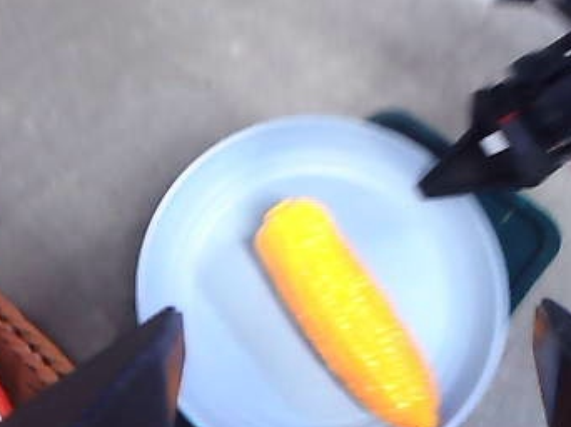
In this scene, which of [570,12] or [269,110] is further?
[269,110]

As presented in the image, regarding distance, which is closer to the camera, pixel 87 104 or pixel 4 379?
pixel 4 379

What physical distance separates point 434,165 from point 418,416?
0.154 m

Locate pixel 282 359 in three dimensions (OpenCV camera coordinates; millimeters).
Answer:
(-1, 85, 454)

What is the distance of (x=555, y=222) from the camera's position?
20.11 inches

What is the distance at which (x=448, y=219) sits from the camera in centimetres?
48.1

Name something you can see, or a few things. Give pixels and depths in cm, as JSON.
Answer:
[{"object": "plate", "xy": [217, 292], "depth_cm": 47.4}, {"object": "corn", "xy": [344, 314], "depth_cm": 42.3}]

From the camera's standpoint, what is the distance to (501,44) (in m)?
0.609

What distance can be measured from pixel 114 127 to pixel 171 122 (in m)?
0.039

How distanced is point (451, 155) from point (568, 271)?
126 millimetres

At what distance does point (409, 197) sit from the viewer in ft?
1.626

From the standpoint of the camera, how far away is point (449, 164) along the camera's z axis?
45.2 cm

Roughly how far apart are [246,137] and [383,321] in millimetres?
149

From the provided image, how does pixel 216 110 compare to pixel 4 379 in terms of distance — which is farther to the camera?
pixel 216 110

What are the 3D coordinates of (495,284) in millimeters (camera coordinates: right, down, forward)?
(124, 42, 446)

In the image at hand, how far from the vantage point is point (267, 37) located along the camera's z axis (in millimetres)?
602

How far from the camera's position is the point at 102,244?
50.0cm

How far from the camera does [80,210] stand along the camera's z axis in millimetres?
512
